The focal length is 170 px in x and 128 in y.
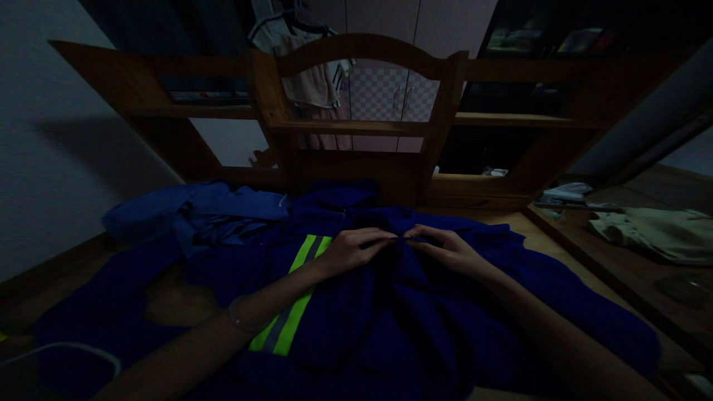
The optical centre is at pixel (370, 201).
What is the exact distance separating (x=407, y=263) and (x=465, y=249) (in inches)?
3.29

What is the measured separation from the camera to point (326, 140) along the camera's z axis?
1273mm

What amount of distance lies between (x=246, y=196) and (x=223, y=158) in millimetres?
886

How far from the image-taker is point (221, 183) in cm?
40.7

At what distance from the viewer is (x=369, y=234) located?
0.809 ft

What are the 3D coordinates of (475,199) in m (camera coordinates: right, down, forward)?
(0.298, -0.009, 0.490)

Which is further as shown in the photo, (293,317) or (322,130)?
(322,130)

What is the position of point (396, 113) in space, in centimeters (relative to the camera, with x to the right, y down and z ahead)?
(20.4, -91.1, 135.6)

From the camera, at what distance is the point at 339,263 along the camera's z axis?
242 millimetres

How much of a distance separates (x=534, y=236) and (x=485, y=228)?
0.616 feet

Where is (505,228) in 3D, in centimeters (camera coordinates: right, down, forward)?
(26.9, 7.0, 34.3)

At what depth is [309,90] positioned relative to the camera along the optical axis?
994mm

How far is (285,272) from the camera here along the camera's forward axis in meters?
0.285

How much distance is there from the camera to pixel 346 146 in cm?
146.7

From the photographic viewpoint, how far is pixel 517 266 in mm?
311

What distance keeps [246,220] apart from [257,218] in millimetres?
22

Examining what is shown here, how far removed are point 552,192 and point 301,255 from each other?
1.892 m

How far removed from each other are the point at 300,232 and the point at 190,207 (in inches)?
8.93

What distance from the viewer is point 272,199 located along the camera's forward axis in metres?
0.414
